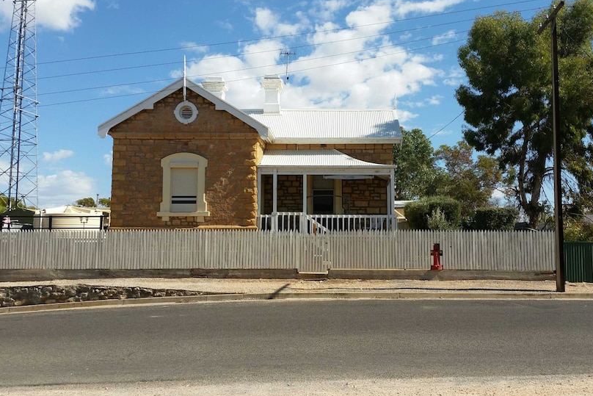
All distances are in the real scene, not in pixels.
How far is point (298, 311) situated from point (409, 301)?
9.36ft

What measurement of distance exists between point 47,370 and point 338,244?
9.89m

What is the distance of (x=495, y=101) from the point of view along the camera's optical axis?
2315cm

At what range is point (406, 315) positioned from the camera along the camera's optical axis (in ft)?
35.4

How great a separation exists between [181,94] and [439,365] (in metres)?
14.4

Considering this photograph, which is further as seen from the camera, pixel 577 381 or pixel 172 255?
pixel 172 255

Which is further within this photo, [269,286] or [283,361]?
[269,286]

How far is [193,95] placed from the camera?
62.9ft

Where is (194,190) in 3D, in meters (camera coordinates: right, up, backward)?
(-3.39, 0.24, -18.97)

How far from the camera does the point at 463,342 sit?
8.44 metres

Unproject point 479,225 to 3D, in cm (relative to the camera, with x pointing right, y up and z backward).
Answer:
(632, -94, -1986)

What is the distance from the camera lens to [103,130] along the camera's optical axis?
62.5ft

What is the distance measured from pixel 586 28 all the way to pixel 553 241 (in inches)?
483

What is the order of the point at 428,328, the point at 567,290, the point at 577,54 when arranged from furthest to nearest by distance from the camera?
1. the point at 577,54
2. the point at 567,290
3. the point at 428,328

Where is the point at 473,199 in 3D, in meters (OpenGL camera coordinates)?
(10.90, -0.09, -35.52)

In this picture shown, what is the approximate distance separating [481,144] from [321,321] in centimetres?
1679

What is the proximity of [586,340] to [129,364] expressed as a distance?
652 centimetres

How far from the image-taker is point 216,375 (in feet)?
22.6

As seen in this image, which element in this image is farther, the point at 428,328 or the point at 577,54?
the point at 577,54

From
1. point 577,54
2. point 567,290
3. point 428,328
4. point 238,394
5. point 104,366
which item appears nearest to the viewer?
point 238,394

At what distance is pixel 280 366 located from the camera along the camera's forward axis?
7.18 meters

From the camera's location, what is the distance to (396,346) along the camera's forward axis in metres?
8.23

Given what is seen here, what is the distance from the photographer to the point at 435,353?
775cm
